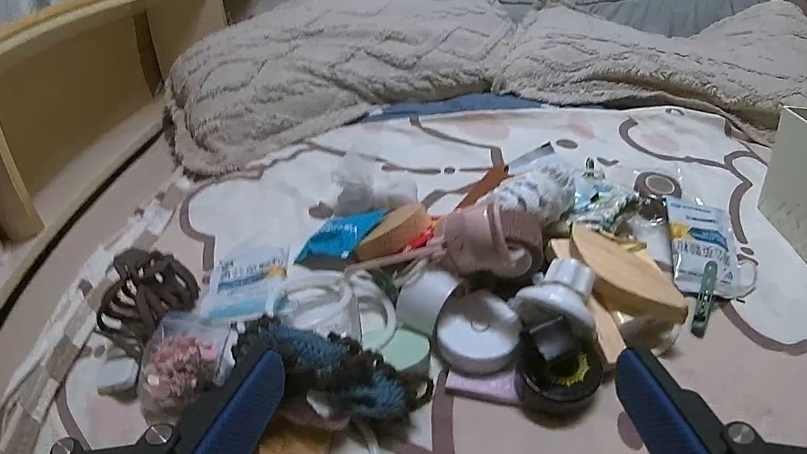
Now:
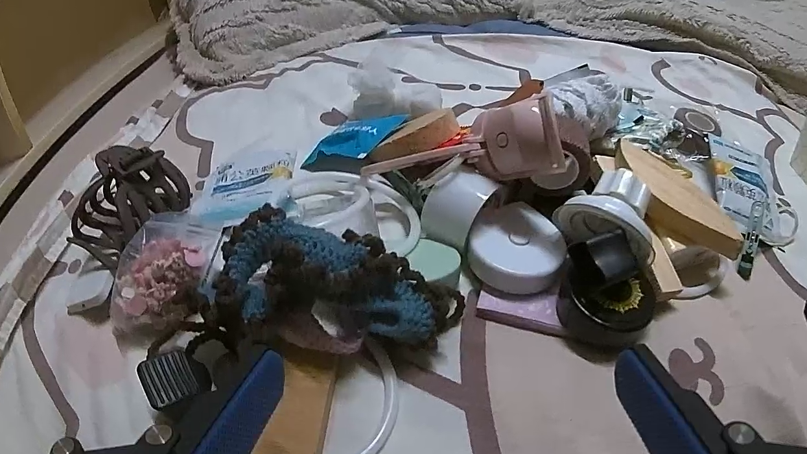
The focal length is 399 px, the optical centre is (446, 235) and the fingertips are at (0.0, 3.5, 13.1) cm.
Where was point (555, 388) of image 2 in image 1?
[512, 452]
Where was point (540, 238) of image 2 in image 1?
[499, 323]
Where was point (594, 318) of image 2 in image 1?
[543, 393]
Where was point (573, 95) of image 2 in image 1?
[526, 188]
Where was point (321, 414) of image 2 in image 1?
out of view
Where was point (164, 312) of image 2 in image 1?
[185, 397]
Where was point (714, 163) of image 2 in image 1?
[671, 227]
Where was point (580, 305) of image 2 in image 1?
[531, 383]
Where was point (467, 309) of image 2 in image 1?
[436, 389]
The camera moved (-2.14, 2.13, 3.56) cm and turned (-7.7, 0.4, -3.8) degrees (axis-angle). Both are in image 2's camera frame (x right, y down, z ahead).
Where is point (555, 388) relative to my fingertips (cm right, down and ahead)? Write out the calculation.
In image 1: (512, 452)
Lens distortion: significant, but it mostly cancels in the depth
With the camera's turn undone = (512, 452) rotated by (7.7, -0.4, 3.8) degrees = (493, 390)
Shift in x = 493 - 555 = -62 px
Pixels from centre = 493 - 446 = 47 px
Depth = (focal length * move right - pixels from centre * move ahead) / shift = (399 * (-2.14) - 47 * 3.56) / (-62) = (-853.86 - 167.32) / (-62) = -1021.18 / (-62) = 16.5 cm
Right of the camera ≈ 4.9 cm
Down from the camera ≈ 6.8 cm
From the fingertips = (right, down, depth) - fingertips = (4.9, 6.8, 16.5) - (0.0, 3.5, 13.1) = (4.9, 3.3, 3.4) cm
If I closed now, would that point be between the fingertips? no
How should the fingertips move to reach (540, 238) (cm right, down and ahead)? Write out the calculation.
In image 1: (499, 323)
Lens distortion: small
With the camera's turn undone = (499, 323) rotated by (7.7, -0.4, 3.8) degrees = (491, 271)
Shift in x = 491 - 540 = -49 px
Pixels from centre = 491 - 446 = 45 px
Depth = (focal length * move right - pixels from centre * move ahead) / shift = (399 * (-2.14) - 45 * 3.56) / (-49) = (-853.86 - 160.2) / (-49) = -1014.06 / (-49) = 20.7 cm
Right of the camera = (x - centre x) * depth / focal length = (540 - 446) * 20.7 / 399 = 4.9 cm
Down from the camera = (y - centre y) * depth / focal length = (238 - 235) * 20.7 / 399 = 0.2 cm
From the fingertips = (right, down, depth) - fingertips = (4.9, 0.2, 20.7) - (0.0, 3.5, 13.1) = (4.9, -3.3, 7.6) cm
If I closed now, would that point be between the fingertips? no
